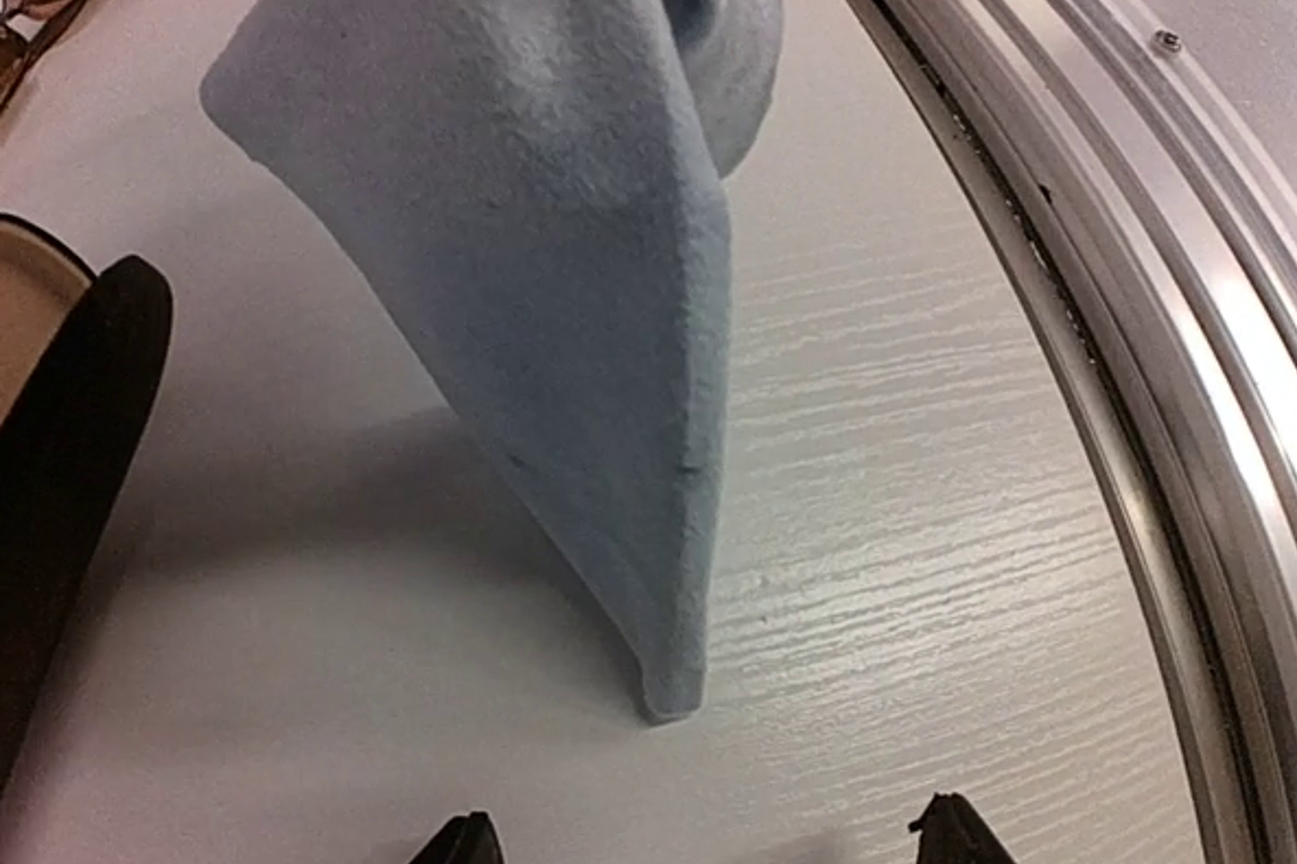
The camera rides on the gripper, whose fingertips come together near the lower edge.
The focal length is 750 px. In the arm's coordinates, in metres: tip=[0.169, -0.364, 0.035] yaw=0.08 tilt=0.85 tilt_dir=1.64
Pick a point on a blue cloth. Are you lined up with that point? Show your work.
Blue cloth: at (512, 134)
Spot straight below the gripper: (675, 841)
Offset right in the picture ≈ -0.014 m
Offset up in the picture ≈ 0.060 m
Picture right, in the arm's axes = (cos(yaw), sin(yaw)) = (cos(0.08), sin(0.08)) = (0.997, 0.080)
Picture up, in the arm's axes = (-sin(yaw), cos(yaw)) = (-0.080, 0.997)
Move = offset right * picture right + offset up * picture up = -0.014 * (0.997, 0.080) + 0.060 * (-0.080, 0.997) = (-0.019, 0.059) m
Target = tip + move = (0.169, -0.364) + (-0.019, 0.059) = (0.150, -0.305) m
Length of the move = sqrt((-0.019)^2 + 0.059^2) = 0.062 m
Lined up (within 0.02 m)? 0.062 >= 0.02, so no
